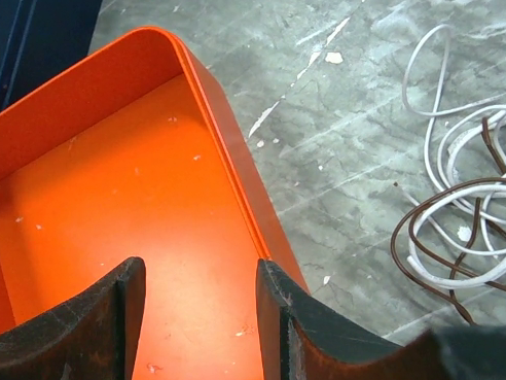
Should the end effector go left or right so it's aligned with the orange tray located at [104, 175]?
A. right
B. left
B
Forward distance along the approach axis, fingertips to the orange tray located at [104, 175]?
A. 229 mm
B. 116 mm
B
